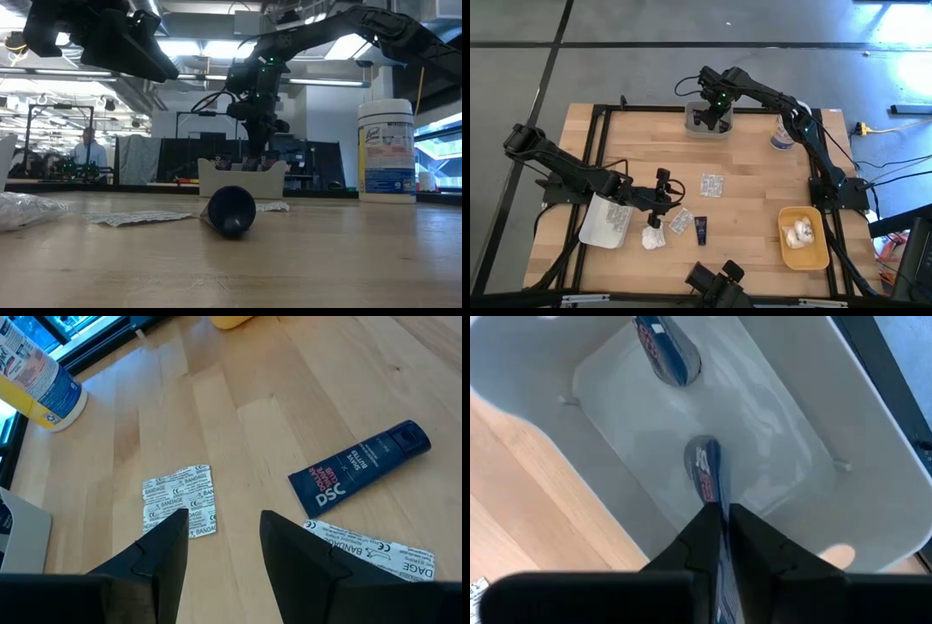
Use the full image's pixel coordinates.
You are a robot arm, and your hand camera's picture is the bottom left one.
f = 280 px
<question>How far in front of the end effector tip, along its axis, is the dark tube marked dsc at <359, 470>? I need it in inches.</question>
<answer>Roughly 4.3in ahead of the tips.</answer>
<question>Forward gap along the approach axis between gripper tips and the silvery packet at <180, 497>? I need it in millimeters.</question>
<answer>187mm or so.</answer>
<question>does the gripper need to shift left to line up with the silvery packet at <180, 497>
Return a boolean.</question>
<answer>true</answer>
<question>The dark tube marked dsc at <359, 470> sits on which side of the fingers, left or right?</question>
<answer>Hmm, right.</answer>
